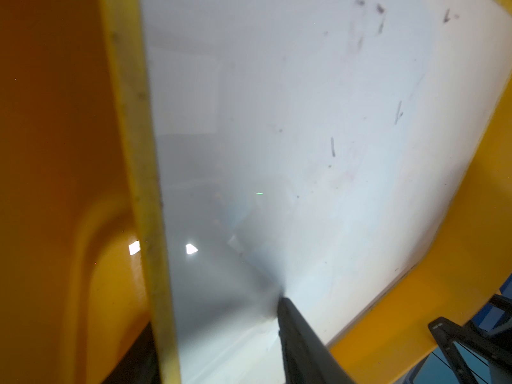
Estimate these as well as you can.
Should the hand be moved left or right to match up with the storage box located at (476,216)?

Right

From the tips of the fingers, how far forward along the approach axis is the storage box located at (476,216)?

4.4 in

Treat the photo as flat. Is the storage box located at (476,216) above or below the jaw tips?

Above

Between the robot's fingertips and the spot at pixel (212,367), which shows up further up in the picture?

The robot's fingertips

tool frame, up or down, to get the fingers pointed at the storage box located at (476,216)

Down

